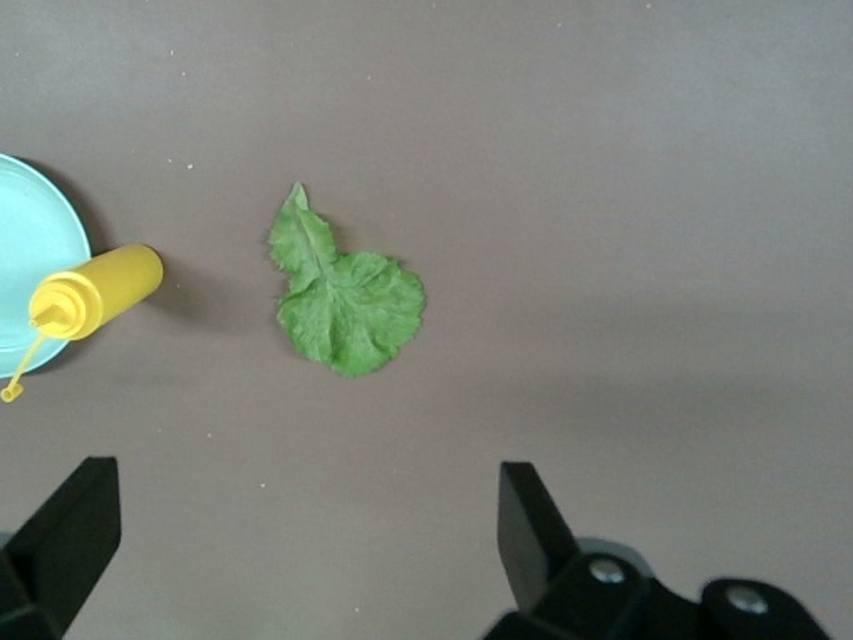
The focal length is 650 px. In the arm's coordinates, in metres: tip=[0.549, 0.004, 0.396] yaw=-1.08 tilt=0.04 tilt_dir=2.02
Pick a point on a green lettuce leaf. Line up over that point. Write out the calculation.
Green lettuce leaf: pixel (351, 309)
Spot straight below the gripper: (359, 259)
Offset right in the image: about -0.007 m
Offset up in the image: about -0.044 m
Image right, in the arm's axes = (cos(yaw), sin(yaw)) = (cos(-1.08), sin(-1.08)) = (0.471, -0.882)
Image up, in the arm's axes = (-sin(yaw), cos(yaw)) = (0.882, 0.471)
Move = offset right * image right + offset up * image up = -0.007 * (0.471, -0.882) + (-0.044) * (0.882, 0.471) = (-0.042, -0.015) m
Target = tip + move = (0.549, 0.004) + (-0.042, -0.015) = (0.507, -0.011) m
Distance to move = sqrt((-0.042)^2 + (-0.015)^2) = 0.045 m
Lined up to begin with (within 0.02 m)? 0.045 >= 0.02, so no
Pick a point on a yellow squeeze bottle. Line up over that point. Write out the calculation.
Yellow squeeze bottle: pixel (76, 300)
Spot straight below the gripper: (359, 259)
Offset right in the image: about -0.178 m
Offset up in the image: about -0.006 m
Image right, in the arm's axes = (cos(yaw), sin(yaw)) = (cos(-1.08), sin(-1.08)) = (0.471, -0.882)
Image up, in the arm's axes = (-sin(yaw), cos(yaw)) = (0.882, 0.471)
Move = offset right * image right + offset up * image up = -0.178 * (0.471, -0.882) + (-0.006) * (0.882, 0.471) = (-0.089, 0.154) m
Target = tip + move = (0.549, 0.004) + (-0.089, 0.154) = (0.460, 0.158) m
Distance to move = sqrt((-0.089)^2 + 0.154^2) = 0.178 m
Lined up to begin with (within 0.02 m)? 0.178 >= 0.02, so no
